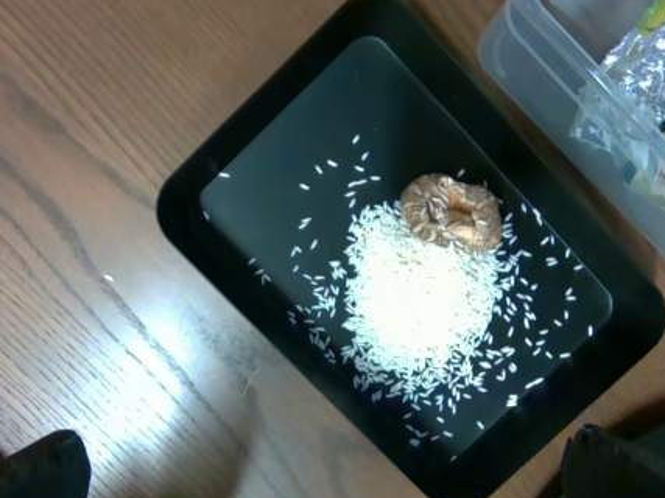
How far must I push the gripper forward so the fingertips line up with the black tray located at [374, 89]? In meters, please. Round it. 0.26 m
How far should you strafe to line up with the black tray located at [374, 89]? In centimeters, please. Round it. right by 3 cm
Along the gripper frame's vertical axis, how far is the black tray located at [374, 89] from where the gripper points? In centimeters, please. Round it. up by 4 cm
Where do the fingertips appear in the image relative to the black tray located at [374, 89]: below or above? below
